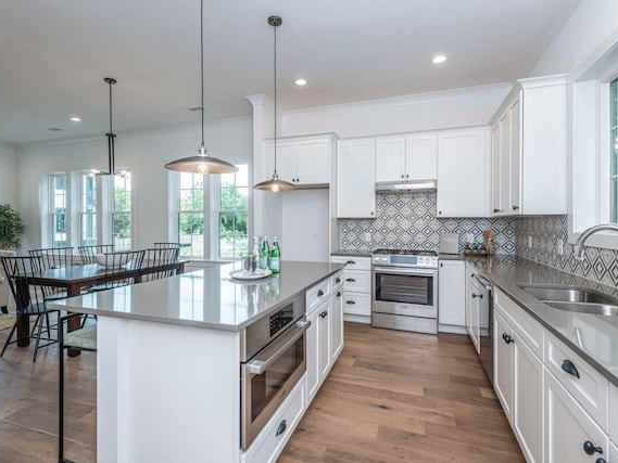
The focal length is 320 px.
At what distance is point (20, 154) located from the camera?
6.57m

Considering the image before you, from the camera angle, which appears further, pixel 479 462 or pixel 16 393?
pixel 16 393

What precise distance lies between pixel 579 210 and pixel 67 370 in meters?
4.29

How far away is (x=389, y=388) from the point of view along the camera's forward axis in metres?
2.51

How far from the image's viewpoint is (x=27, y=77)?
3557mm

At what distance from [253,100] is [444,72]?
7.62 ft

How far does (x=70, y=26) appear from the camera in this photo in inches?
103

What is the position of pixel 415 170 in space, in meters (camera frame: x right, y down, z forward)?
(1.32, -0.76, 4.01)

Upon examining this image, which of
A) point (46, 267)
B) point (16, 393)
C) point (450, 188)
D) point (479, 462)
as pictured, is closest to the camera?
point (479, 462)

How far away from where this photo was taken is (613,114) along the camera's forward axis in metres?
2.20

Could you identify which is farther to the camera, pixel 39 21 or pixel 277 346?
pixel 39 21

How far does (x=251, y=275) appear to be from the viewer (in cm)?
220

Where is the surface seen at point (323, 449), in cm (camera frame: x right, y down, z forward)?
(8, 125, 183)

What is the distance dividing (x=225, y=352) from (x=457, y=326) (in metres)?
3.29

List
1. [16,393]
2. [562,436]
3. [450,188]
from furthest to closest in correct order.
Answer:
[450,188] > [16,393] > [562,436]

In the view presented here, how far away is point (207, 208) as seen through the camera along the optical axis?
5.26 m

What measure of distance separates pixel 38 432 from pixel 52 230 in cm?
596

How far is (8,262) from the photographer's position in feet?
10.8

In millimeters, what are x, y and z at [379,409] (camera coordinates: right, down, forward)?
(490, 1241, 2239)

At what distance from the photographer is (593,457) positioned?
99 cm

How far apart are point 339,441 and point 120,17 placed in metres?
3.49

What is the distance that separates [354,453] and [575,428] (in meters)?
1.11

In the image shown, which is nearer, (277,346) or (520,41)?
(277,346)
